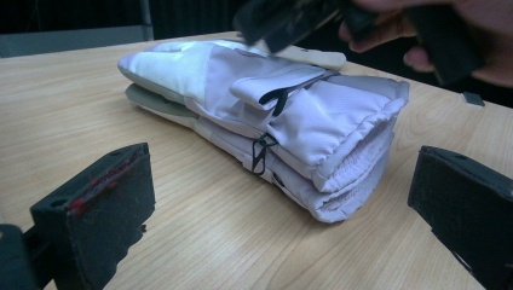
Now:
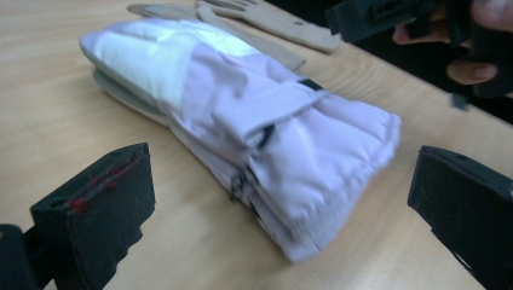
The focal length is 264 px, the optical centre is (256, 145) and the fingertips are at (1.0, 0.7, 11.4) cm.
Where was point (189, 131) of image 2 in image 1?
[212, 117]
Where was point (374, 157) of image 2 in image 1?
[385, 107]
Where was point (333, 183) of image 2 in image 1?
[348, 129]
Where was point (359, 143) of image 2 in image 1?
[370, 100]
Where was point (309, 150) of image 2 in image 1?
[322, 109]
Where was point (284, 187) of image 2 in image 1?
[301, 138]
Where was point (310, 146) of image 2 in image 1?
[322, 107]
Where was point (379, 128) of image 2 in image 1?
[388, 89]
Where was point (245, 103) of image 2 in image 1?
[259, 79]
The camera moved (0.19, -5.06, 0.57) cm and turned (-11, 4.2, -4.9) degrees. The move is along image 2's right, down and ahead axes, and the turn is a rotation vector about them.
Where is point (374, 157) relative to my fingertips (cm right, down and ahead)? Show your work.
Match in image 1: (385, 107)
Lens distortion: small
With the camera's turn undone = (385, 107) rotated by (11, -4.2, 4.9) degrees = (372, 66)
Shift in y = 66 − 157 = -91 px
Pixels from centre = 66 − 145 = -79 px
Depth = (focal length × move down − pixels from centre × move ahead) / shift = (264 × (-5.06) − (-79) × 0.57) / (-91) = (-1335.84 − (-45.03)) / (-91) = -1290.81 / (-91) = 14.2 cm
Right of the camera = (x − centre x) × depth / focal length = (374 − 256) × 14.2 / 264 = 6.3 cm
Down from the camera = (y − centre y) × depth / focal length = (157 − 145) × 14.2 / 264 = 0.6 cm
Offset = (right, down, depth) − fingertips = (6.3, 0.6, 14.2) − (1.0, 0.7, 11.4) = (5.3, -0.1, 2.8) cm
Between the fingers? no
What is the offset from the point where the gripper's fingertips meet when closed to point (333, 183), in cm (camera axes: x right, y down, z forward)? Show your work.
Match in image 1: (348, 129)
Lens distortion: small
With the camera's turn undone = (348, 129) rotated by (11, -4.2, 4.9) degrees = (332, 85)
Shift in y = 85 − 183 = -98 px
Pixels from centre = 85 − 145 = -60 px
Depth = (focal length × move down − pixels from centre × move ahead) / shift = (264 × (-5.06) − (-60) × 0.57) / (-98) = (-1335.84 − (-34.2)) / (-98) = -1301.64 / (-98) = 13.3 cm
Right of the camera = (x − centre x) × depth / focal length = (333 − 256) × 13.3 / 264 = 3.9 cm
Down from the camera = (y − centre y) × depth / focal length = (183 − 145) × 13.3 / 264 = 1.9 cm
Offset = (right, down, depth) − fingertips = (3.9, 1.9, 13.3) − (1.0, 0.7, 11.4) = (2.9, 1.2, 1.9) cm
Between the fingers? no
